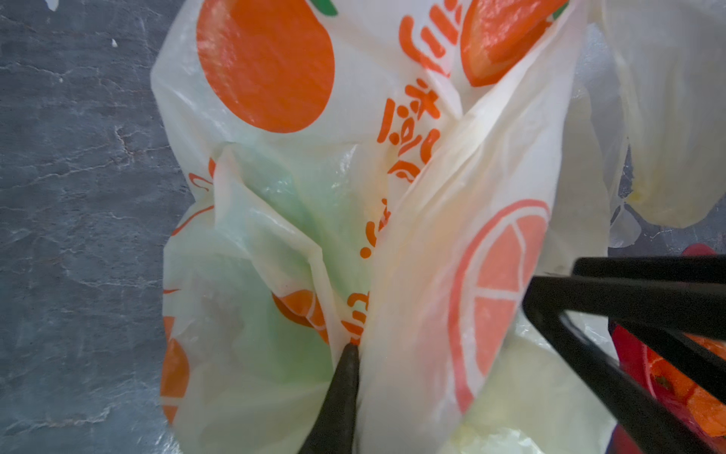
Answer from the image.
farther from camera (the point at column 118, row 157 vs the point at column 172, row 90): the point at column 118, row 157
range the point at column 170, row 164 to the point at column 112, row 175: 0.026 m
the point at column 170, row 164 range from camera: 0.144 m
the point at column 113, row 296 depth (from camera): 0.126 m
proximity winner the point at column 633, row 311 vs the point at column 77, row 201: the point at column 633, row 311
